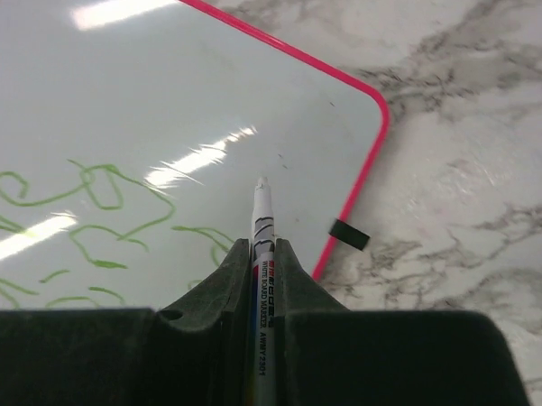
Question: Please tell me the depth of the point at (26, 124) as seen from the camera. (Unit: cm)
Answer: around 24.2 cm

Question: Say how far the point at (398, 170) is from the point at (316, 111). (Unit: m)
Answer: around 0.085 m

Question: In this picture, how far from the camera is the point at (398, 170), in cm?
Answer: around 28.2 cm

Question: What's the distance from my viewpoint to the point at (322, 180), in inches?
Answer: around 10.3 in

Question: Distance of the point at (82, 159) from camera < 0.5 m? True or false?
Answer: true

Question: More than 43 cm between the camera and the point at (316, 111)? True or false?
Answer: false

